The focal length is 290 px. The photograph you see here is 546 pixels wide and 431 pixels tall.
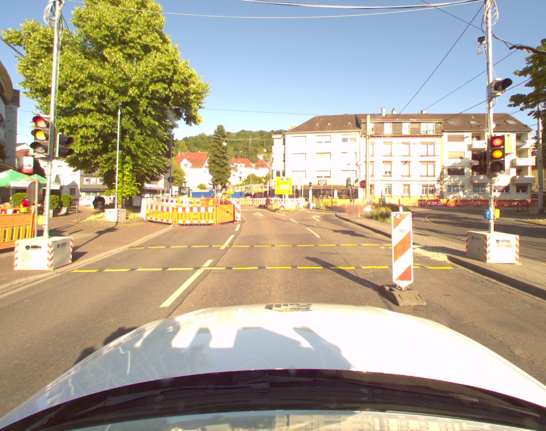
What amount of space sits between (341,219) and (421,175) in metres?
34.1

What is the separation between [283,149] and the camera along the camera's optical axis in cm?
5005

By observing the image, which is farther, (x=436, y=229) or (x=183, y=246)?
(x=436, y=229)

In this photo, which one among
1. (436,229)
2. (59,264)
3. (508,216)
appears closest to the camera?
(59,264)

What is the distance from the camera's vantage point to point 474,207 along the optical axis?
36968 mm

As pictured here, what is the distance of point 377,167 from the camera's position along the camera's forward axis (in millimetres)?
46267

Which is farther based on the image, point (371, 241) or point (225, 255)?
point (371, 241)

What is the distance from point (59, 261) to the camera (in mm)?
6688

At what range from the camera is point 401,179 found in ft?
151

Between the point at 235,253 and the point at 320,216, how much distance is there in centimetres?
1455

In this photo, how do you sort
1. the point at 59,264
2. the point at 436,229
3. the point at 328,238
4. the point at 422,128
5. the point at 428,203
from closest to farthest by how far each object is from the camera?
the point at 59,264
the point at 328,238
the point at 436,229
the point at 428,203
the point at 422,128

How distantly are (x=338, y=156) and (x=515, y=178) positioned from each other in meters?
28.1

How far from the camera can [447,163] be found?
148ft

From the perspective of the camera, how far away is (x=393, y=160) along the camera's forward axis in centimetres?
4582

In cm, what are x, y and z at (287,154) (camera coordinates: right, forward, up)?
(262, 4930, 1047)

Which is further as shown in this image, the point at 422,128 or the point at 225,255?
the point at 422,128

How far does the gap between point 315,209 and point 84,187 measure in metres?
54.4

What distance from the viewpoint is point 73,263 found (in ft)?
23.4

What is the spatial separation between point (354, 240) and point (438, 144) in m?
44.5

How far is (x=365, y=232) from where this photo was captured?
38.5 feet

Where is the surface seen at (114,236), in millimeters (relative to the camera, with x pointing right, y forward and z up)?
(-5963, 11236, -764)

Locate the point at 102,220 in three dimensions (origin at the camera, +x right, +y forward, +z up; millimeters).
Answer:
(-8475, 14858, -227)

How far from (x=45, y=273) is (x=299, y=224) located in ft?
37.4
